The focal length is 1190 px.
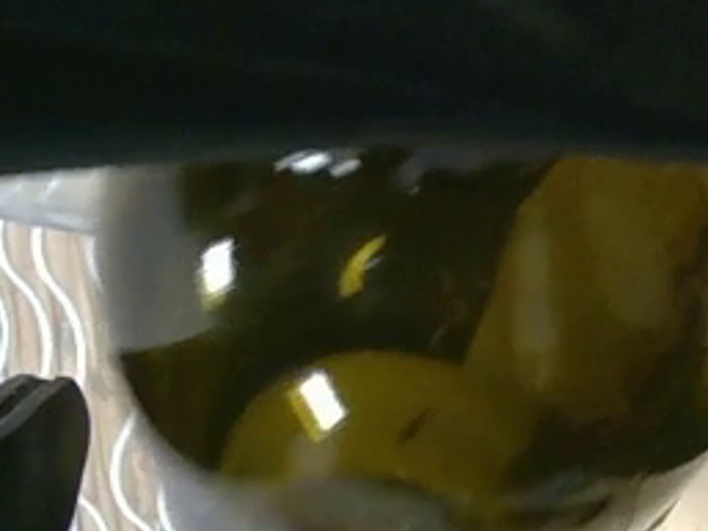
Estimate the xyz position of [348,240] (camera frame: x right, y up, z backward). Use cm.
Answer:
(0.0, 0.2, -9.9)

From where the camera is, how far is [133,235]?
11.5cm

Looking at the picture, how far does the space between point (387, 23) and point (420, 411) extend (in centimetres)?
5.3

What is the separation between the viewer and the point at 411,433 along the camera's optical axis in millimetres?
104

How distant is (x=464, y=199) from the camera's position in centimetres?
9.7

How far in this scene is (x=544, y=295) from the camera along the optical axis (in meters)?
0.10

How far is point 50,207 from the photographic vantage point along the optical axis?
1.747ft

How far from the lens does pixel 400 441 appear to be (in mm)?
104

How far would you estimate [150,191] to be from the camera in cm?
11.2

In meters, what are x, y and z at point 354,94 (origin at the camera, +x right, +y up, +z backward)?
(0.000, 0.009, -0.060)

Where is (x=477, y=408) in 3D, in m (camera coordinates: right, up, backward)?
(0.011, -0.012, -0.102)

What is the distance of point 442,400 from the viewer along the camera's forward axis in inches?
4.02

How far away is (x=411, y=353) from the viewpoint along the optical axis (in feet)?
0.33

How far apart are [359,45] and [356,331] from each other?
1.85 inches
